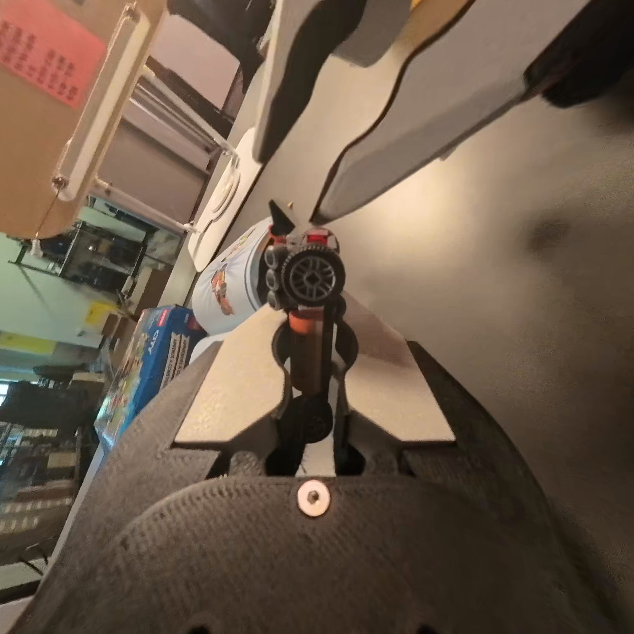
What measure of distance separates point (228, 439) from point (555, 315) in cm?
11.4

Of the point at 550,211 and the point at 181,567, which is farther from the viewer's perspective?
the point at 550,211

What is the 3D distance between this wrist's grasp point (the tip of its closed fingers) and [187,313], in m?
0.200

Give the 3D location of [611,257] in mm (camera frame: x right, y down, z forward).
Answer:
(98, -20, 89)

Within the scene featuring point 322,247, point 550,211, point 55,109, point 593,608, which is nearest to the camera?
point 593,608

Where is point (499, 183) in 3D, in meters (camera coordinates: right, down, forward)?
(0.084, -0.062, 0.123)

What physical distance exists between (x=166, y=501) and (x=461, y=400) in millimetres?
74

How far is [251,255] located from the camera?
0.217 metres

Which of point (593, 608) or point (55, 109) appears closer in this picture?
point (593, 608)

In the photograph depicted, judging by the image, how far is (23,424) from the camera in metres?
2.578

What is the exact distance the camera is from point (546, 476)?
0.273ft

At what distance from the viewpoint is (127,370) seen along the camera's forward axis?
31.1cm

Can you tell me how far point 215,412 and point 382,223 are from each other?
0.475 ft

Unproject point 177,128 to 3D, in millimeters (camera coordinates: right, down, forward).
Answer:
(-2000, -2705, 3813)

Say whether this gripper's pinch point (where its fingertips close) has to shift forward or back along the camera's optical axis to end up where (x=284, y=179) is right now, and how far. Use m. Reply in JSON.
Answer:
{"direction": "forward", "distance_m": 0.140}

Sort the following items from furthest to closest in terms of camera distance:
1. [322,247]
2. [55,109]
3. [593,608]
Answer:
[55,109]
[322,247]
[593,608]

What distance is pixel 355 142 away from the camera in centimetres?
7.6

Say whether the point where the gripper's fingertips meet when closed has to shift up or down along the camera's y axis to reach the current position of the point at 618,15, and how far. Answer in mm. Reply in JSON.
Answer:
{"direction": "up", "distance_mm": 43}

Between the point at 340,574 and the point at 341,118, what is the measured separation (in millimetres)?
303

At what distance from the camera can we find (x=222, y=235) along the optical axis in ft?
1.187

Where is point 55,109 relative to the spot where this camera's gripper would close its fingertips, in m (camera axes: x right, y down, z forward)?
(-0.280, -0.207, 0.133)

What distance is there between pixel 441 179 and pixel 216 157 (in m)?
4.408

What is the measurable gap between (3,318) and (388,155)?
7418mm

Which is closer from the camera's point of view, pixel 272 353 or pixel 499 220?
pixel 272 353

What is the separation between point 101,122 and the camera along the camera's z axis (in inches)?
11.38

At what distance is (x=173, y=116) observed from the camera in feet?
12.056

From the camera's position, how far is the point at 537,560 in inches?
1.80
